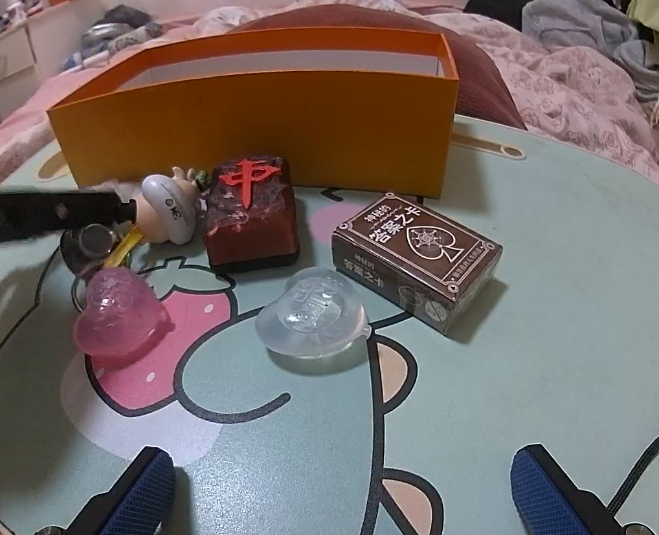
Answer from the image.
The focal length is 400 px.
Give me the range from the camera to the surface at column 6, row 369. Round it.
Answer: 0.13 metres.
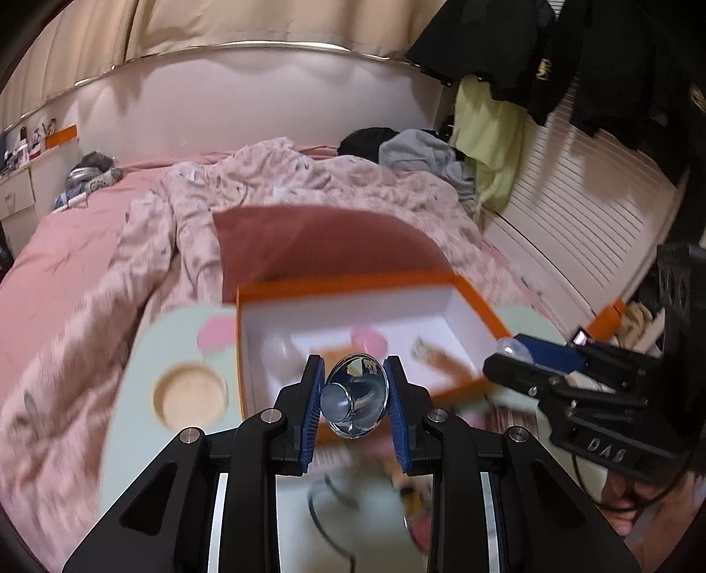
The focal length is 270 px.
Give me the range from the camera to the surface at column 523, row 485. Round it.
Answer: 0.04 metres.
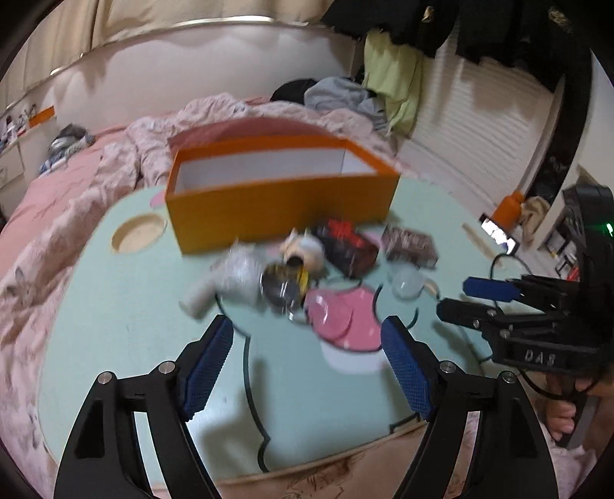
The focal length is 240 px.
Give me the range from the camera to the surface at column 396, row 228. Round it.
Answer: 0.24 metres.
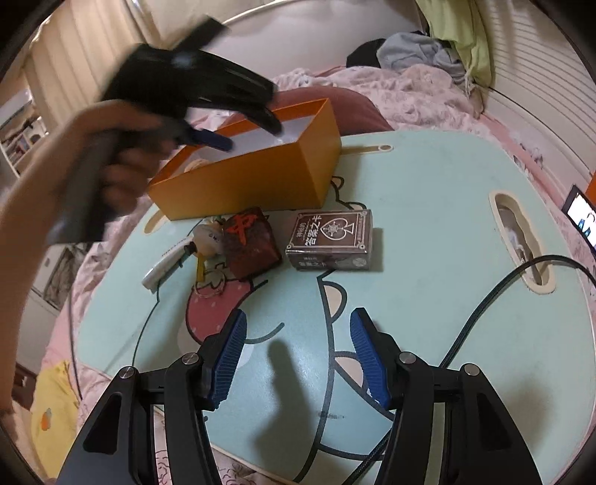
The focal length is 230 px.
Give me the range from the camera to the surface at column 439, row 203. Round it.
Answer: 0.16 metres.
